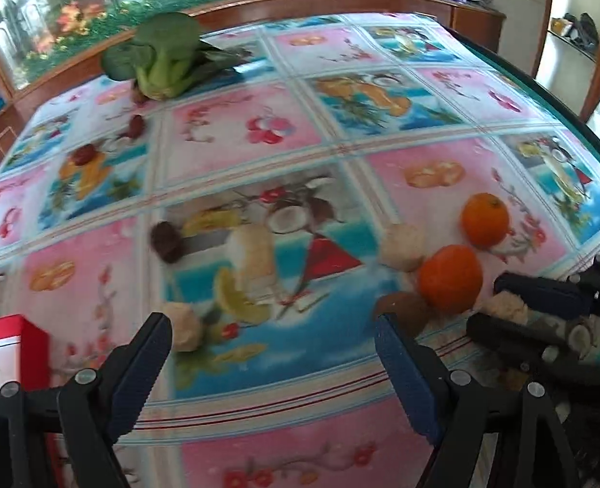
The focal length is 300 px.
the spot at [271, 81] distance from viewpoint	0.29 meters
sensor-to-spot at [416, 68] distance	0.30 meters
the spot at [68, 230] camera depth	0.18 meters
